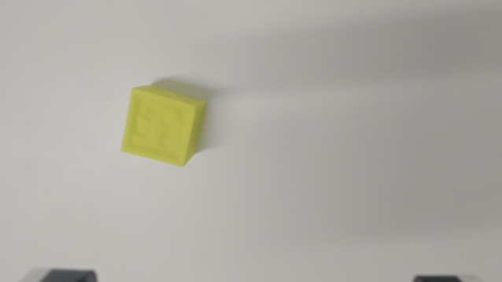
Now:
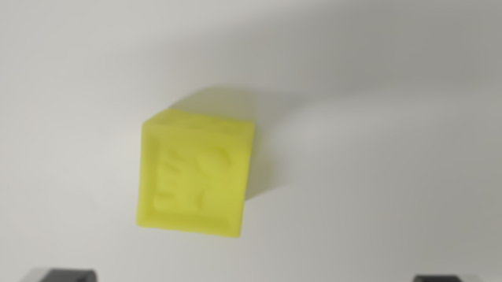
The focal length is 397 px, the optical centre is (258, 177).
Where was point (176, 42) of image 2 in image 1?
[161, 42]
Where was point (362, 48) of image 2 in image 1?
[278, 62]
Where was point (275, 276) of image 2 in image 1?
[211, 209]
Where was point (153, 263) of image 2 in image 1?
[129, 189]
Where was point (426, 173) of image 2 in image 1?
[315, 149]
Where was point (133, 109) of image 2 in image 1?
[128, 82]
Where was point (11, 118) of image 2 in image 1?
[47, 78]
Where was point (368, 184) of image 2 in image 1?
[277, 152]
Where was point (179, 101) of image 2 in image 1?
[158, 80]
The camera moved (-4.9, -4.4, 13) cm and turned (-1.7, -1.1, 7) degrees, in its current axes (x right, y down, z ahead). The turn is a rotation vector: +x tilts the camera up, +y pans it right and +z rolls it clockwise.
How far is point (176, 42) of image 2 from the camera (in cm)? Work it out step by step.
Match in image 1: (161, 42)
Lens distortion: small
Without the rotation = (161, 42) rotated by (1.7, 1.1, -7) degrees = (152, 42)
Parallax in x = 152 − 176 = -24 px
Pixels from centre = 152 − 258 = -106 px
Depth = (focal length × move right − pixels from centre × move ahead) ÷ parallax = (397 × (-4.9) − (-106) × 13) ÷ (-24) = (-1945.3 − (-1378)) ÷ (-24) = -567.3 ÷ (-24) = 23.6 cm
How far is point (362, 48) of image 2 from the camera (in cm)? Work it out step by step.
Match in image 1: (278, 62)
Lens distortion: small
Without the rotation = (278, 62) rotated by (1.7, 1.1, -7) degrees = (271, 47)
Parallax in x = 271 − 362 = -91 px
Pixels from centre = 271 − 258 = 13 px
Depth = (focal length × move right − pixels from centre × move ahead) ÷ parallax = (397 × (-4.9) − 13 × 13) ÷ (-91) = (-1945.3 − 169) ÷ (-91) = -2114.3 ÷ (-91) = 23.2 cm
